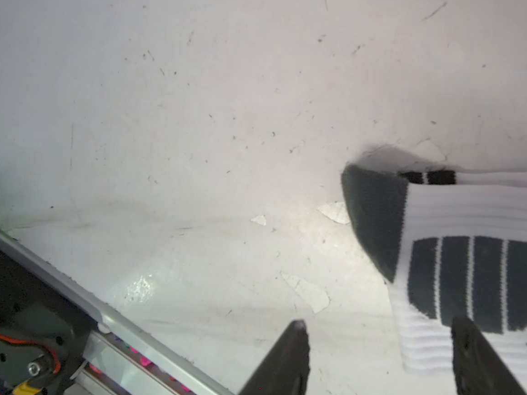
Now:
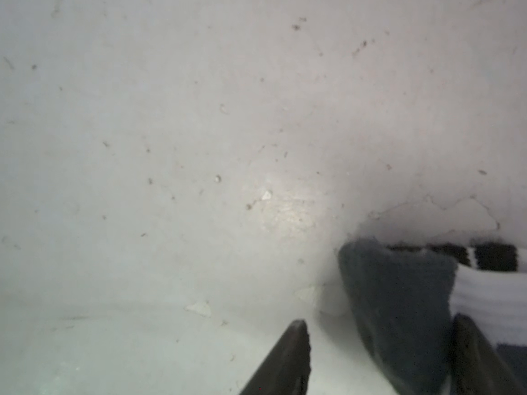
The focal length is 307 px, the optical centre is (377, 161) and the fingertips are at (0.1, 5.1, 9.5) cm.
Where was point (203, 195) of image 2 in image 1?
[264, 145]
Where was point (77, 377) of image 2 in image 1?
[183, 269]
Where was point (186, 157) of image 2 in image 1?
[255, 121]
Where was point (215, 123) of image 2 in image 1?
[272, 100]
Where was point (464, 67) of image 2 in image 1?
[418, 57]
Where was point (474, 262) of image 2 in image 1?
[426, 181]
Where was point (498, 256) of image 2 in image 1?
[442, 177]
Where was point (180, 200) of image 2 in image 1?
[251, 149]
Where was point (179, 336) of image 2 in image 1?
[246, 239]
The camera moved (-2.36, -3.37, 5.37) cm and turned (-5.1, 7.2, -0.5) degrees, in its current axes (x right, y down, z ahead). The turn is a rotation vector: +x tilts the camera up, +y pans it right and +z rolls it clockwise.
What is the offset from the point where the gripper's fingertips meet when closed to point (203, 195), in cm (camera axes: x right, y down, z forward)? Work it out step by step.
Same point in image 1: (264, 145)
Lens distortion: small
Without the rotation = (264, 145) rotated by (5.1, -7.2, 0.5) degrees = (217, 114)
Parallax in y = 114 - 195 = -81 px
Pixels from centre = 114 - 161 = -47 px
Depth = (focal length * move down - pixels from centre * move ahead) / parallax = (307 * (-3.37) - (-47) * 5.37) / (-81) = (-1034.59 - (-252.39)) / (-81) = -782.2 / (-81) = 9.7 cm
Right of the camera = (x - centre x) * depth / focal length = (203 - 377) * 9.7 / 307 = -5.5 cm
Down from the camera = (y - centre y) * depth / focal length = (195 - 161) * 9.7 / 307 = 1.1 cm
From the fingertips = (right, down, depth) - fingertips = (-5.5, 1.1, 9.7) - (0.1, 5.1, 9.5) = (-5.6, -4.0, 0.2) cm
Between the fingers? no
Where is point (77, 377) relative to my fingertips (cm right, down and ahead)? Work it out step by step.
Same point in image 1: (183, 269)
Lens distortion: small
Without the rotation = (183, 269) rotated by (5.1, -7.2, 0.5) degrees = (130, 246)
Parallax in y = 246 - 377 = -131 px
Pixels from centre = 246 - 161 = 85 px
Depth = (focal length * move down - pixels from centre * move ahead) / parallax = (307 * (-3.37) - 85 * 5.37) / (-131) = (-1034.59 - 456.45) / (-131) = -1491.04 / (-131) = 11.4 cm
Right of the camera: about -11.2 cm
Down from the camera: about 7.5 cm
From the fingertips = (right, down, depth) - fingertips = (-11.2, 7.5, 11.4) - (0.1, 5.1, 9.5) = (-11.3, 2.4, 1.9) cm
Between the fingers? no
